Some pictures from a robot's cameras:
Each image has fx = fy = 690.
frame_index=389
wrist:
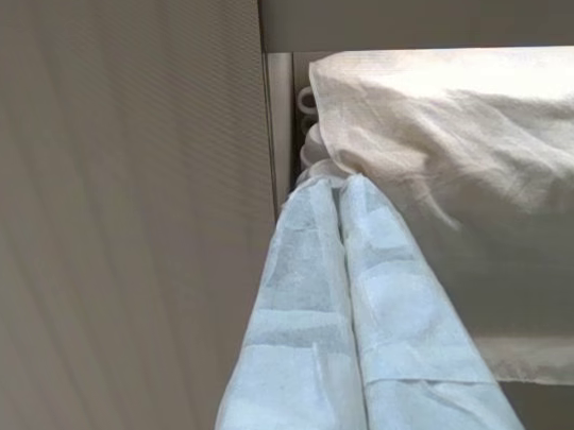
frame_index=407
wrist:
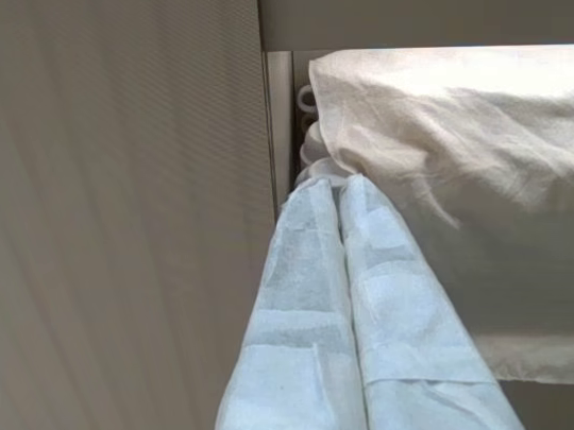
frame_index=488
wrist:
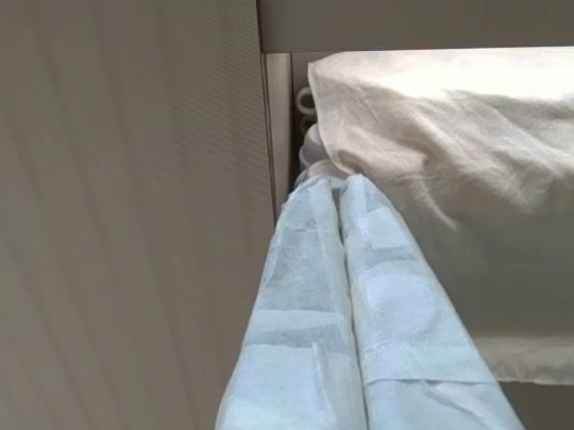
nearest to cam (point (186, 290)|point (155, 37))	Point (155, 37).
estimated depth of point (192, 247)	63.9 cm.
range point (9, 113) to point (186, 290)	23.7 cm.
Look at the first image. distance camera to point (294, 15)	50.0 cm.
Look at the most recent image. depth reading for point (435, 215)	75.7 cm.
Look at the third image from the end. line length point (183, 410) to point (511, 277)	41.5 cm.
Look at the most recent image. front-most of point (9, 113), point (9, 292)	Point (9, 113).
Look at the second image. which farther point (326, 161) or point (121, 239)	Point (326, 161).
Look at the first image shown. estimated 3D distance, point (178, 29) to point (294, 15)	8.2 cm.
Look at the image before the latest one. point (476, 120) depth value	77.2 cm.
